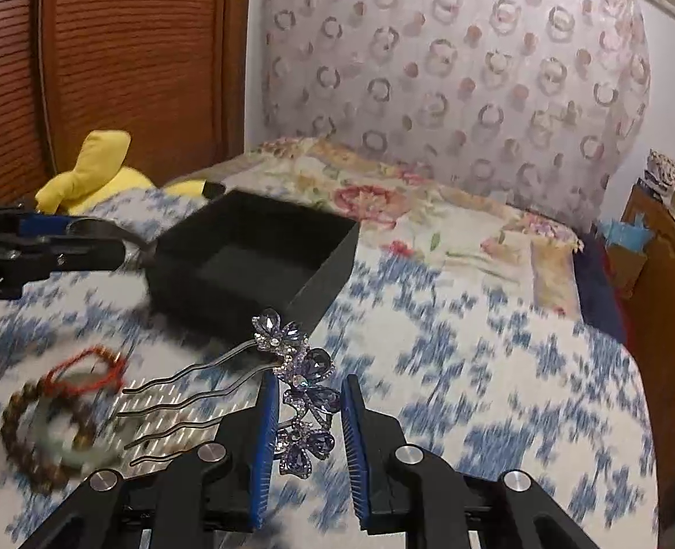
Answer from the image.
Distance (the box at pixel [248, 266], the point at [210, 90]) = 1163 millimetres
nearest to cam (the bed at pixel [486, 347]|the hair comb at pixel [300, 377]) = The hair comb
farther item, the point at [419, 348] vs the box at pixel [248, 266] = The box at pixel [248, 266]
